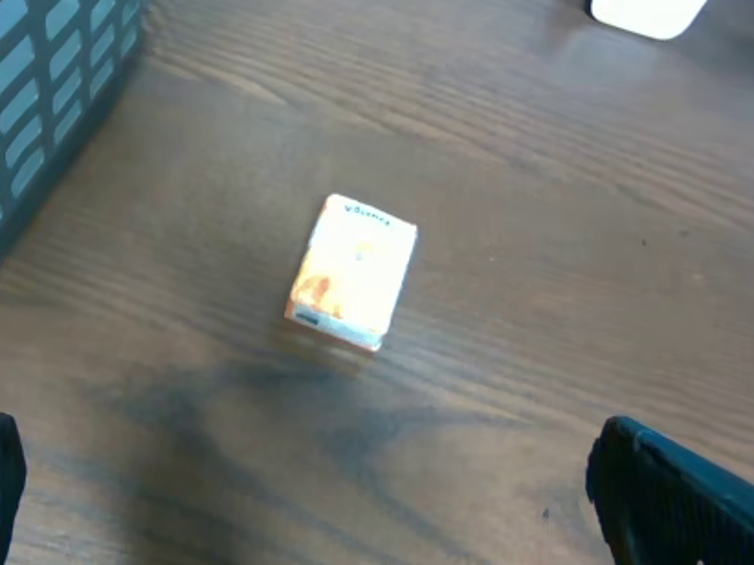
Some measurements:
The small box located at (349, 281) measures 5.2 cm across.
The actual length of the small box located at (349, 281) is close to 7.4 cm.
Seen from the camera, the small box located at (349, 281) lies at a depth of 30.6 cm.
